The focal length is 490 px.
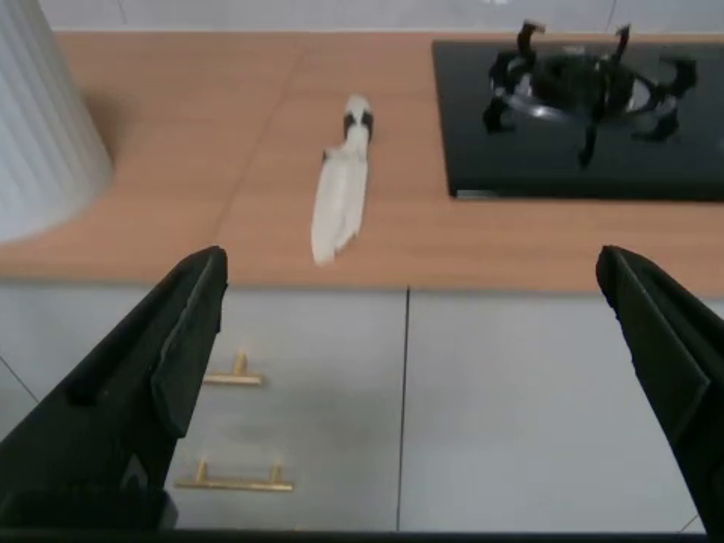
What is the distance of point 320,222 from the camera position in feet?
1.37

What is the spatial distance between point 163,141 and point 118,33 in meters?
0.40

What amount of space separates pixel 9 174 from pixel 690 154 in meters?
0.64

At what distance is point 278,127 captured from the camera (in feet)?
1.83

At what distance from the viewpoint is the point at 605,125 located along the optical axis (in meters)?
0.55

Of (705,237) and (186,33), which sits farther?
(186,33)

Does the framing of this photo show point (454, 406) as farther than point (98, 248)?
Yes

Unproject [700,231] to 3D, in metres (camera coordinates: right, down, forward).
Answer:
(0.302, -0.036, 0.425)

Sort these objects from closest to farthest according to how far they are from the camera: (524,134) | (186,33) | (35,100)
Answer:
1. (35,100)
2. (524,134)
3. (186,33)

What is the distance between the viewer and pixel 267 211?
17.41 inches

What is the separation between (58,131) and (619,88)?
0.61m

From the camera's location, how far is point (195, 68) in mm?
674

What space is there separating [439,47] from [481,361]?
1.572ft

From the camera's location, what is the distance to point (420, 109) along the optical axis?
58.7 centimetres

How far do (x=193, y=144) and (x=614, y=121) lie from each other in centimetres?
47.7

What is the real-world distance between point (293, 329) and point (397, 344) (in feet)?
0.34

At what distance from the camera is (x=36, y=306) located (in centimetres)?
46.1

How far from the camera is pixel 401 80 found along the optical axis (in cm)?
65.3

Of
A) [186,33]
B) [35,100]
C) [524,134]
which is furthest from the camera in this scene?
[186,33]

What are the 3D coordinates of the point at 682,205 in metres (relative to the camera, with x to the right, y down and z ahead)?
(0.302, -0.062, 0.449)

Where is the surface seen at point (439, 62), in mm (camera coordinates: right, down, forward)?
(109, -293, 683)

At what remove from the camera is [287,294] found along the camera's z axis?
0.44 m

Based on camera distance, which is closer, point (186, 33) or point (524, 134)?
point (524, 134)
